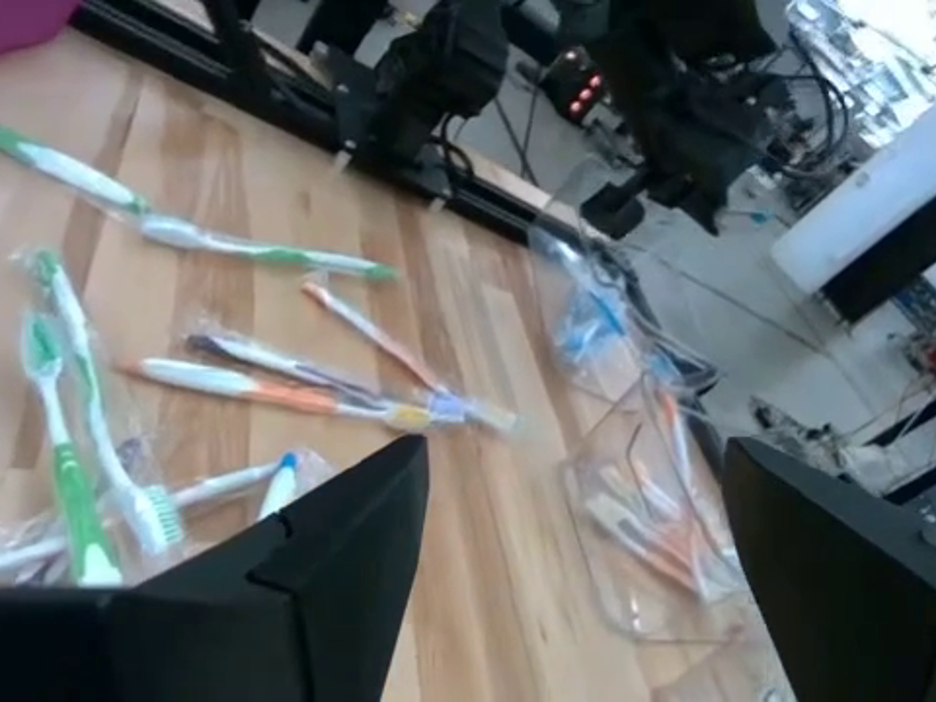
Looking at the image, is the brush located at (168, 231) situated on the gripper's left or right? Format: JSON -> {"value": "left"}
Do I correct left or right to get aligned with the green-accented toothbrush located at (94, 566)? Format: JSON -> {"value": "left"}
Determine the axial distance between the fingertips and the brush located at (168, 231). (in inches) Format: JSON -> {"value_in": 11.6}
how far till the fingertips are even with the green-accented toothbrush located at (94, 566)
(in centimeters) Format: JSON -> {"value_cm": 9.3}
